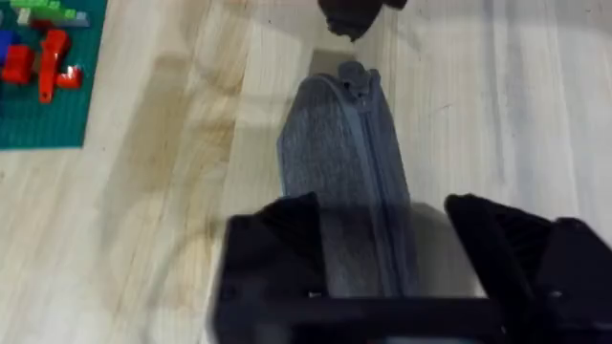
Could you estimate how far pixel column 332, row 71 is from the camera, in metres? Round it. Approximately 0.32 metres.
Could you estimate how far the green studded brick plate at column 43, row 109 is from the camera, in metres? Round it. Approximately 0.31 metres.
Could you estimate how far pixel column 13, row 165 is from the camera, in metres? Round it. Approximately 0.30 metres.
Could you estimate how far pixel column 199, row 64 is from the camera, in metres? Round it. Approximately 0.32 metres.
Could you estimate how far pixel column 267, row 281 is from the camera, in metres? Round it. Approximately 0.11 metres.
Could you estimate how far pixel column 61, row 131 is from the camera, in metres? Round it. Approximately 0.30 metres.
